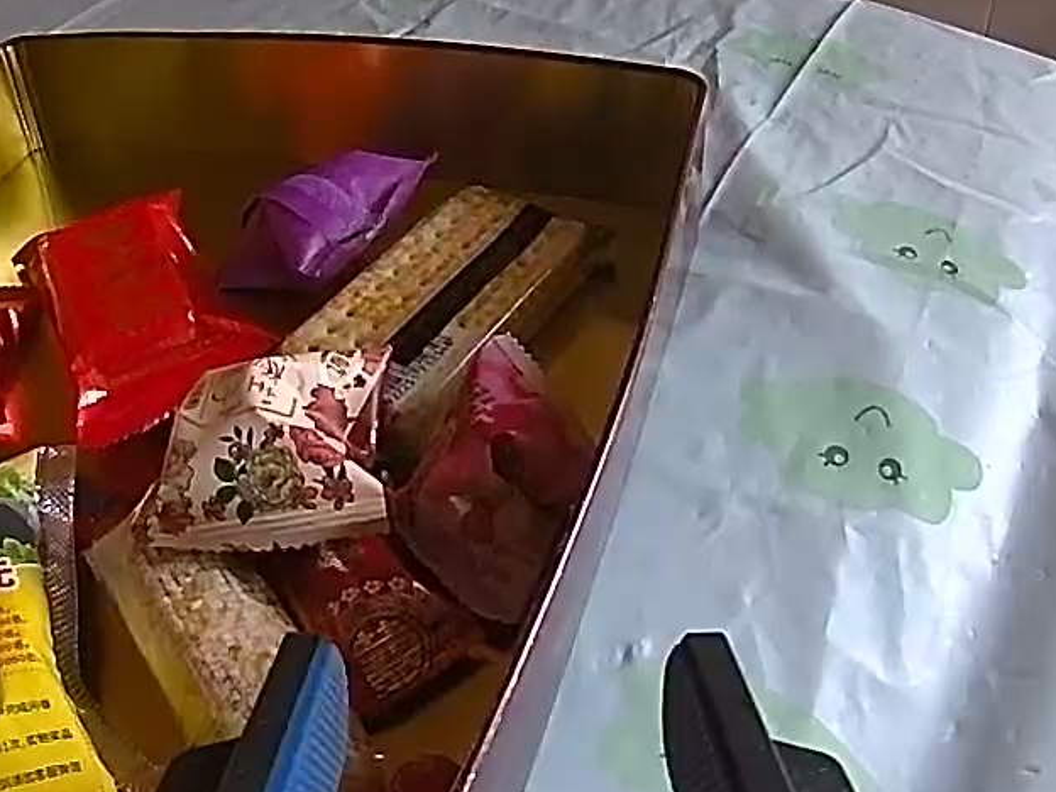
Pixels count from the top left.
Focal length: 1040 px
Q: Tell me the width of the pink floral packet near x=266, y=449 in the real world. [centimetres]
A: 4.2 cm.
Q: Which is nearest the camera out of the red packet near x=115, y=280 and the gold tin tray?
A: The red packet.
